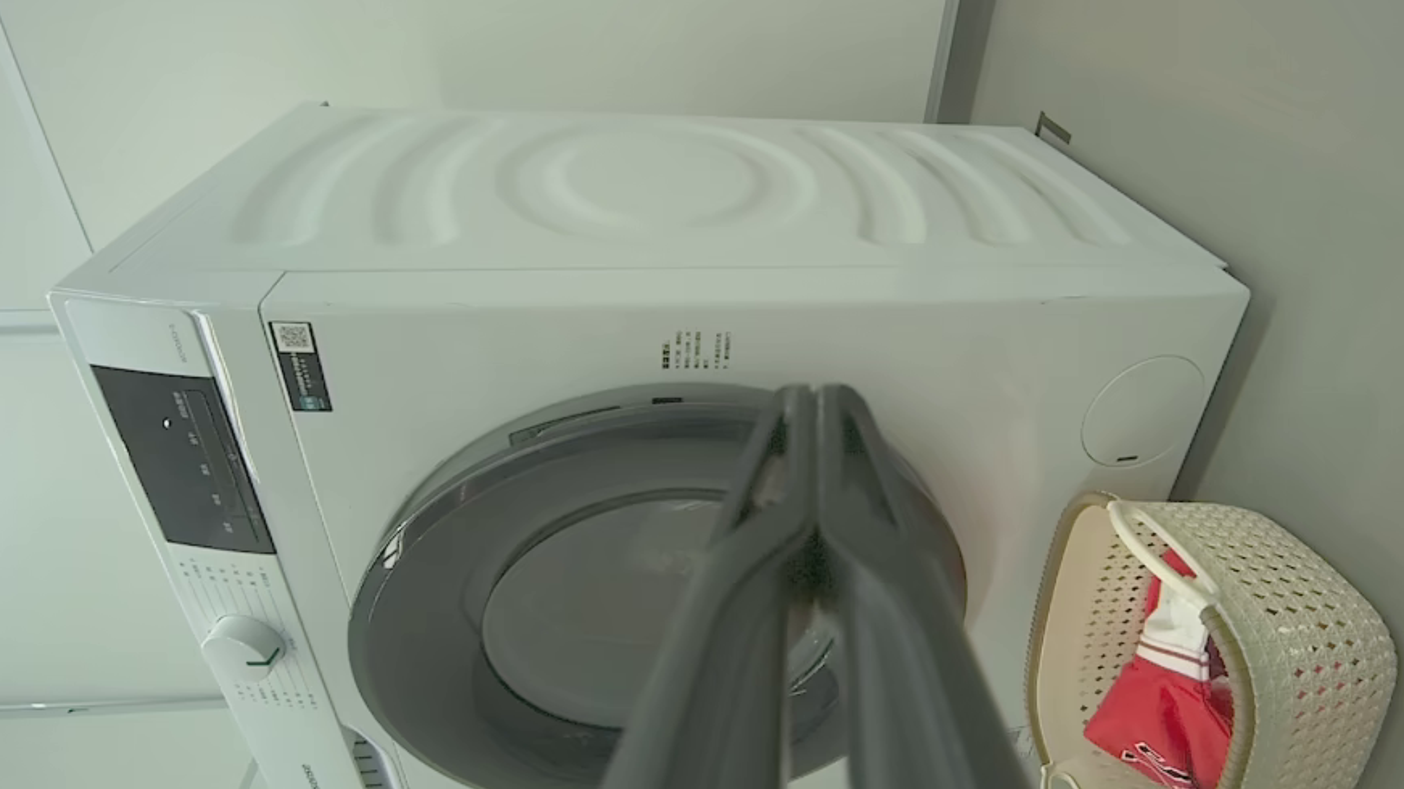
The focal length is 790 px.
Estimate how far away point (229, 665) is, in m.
0.632
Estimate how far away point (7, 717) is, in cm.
140.9
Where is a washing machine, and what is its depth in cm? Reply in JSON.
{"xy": [440, 335], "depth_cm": 50.2}
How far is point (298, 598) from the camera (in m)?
0.613
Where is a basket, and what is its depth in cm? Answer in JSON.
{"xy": [1298, 633], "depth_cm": 44.3}
